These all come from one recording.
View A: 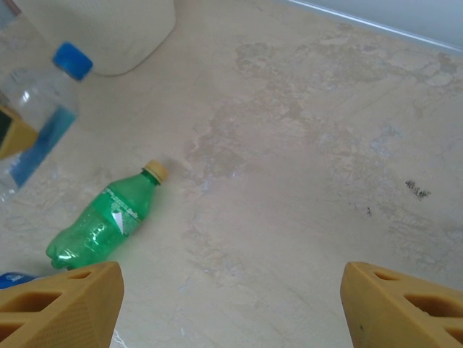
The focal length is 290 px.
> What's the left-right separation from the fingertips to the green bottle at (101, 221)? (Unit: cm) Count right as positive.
-14.7
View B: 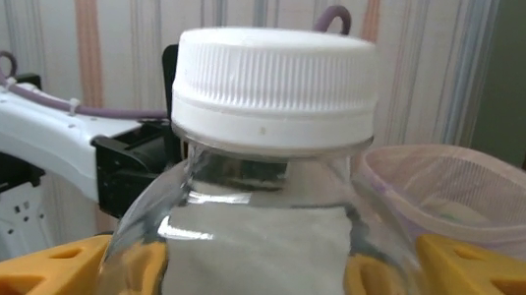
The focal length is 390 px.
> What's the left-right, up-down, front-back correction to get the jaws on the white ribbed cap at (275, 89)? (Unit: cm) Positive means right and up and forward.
[0.2, 4.1, 0.6]
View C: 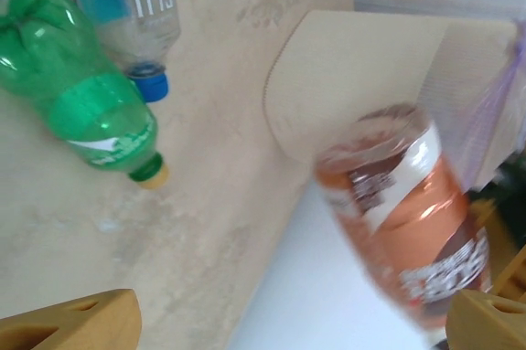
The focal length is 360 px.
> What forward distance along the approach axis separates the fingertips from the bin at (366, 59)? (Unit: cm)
40.0
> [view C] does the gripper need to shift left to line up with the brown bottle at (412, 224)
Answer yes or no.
no
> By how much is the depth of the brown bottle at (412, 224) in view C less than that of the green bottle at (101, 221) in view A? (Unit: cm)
17.3
